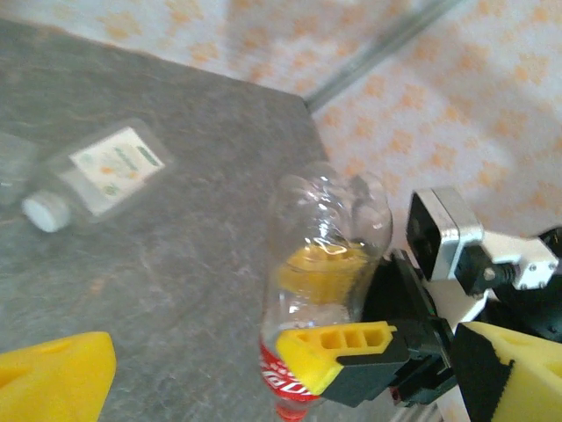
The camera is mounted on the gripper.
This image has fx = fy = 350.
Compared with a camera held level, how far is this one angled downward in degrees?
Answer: ~39°
